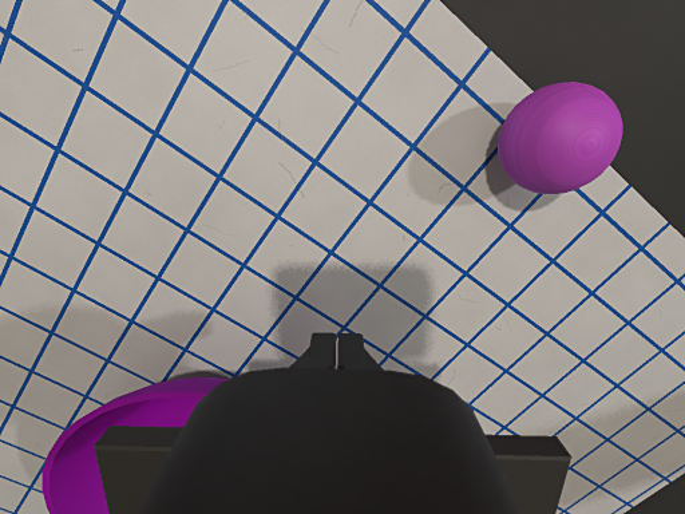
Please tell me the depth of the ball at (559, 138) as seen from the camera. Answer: ~4.6 in
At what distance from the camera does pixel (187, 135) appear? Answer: ~5.9 in
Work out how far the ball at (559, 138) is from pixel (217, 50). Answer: ~5.1 in
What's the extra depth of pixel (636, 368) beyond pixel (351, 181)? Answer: ~1.7 in
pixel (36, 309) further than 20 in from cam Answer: No
